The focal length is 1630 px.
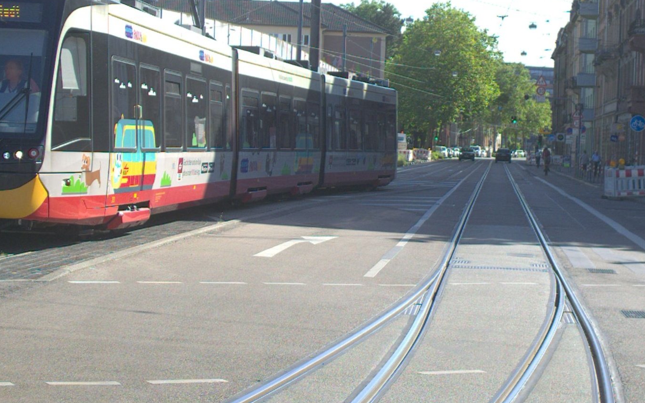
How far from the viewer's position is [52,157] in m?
19.7

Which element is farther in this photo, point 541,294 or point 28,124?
point 28,124

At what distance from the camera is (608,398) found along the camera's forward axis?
430 inches

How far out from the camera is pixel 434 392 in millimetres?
10837

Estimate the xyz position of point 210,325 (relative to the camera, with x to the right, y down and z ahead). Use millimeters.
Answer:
(-966, 1063, 14080)

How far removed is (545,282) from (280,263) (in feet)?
11.2

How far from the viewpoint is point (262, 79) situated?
33.6 m

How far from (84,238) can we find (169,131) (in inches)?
121

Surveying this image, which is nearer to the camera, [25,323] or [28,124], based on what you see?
[25,323]

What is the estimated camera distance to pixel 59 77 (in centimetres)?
2184

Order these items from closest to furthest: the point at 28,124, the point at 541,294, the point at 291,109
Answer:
the point at 541,294 < the point at 28,124 < the point at 291,109

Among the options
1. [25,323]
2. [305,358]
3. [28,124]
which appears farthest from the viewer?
[28,124]

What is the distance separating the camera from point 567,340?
14.1 meters

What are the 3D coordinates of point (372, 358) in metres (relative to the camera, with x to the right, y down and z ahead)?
(0.38, 1.18, 12.42)

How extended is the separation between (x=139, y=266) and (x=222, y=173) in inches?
389

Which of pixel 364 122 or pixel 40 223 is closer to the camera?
pixel 40 223

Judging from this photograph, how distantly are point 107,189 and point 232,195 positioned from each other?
955cm

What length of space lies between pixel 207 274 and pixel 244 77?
14010 mm

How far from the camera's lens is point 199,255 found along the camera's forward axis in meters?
21.6

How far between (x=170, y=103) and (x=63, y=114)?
4855 mm

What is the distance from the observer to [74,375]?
1085cm

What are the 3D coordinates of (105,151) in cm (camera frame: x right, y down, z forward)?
(-277, -63, 2074)

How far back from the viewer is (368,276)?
19.9 metres
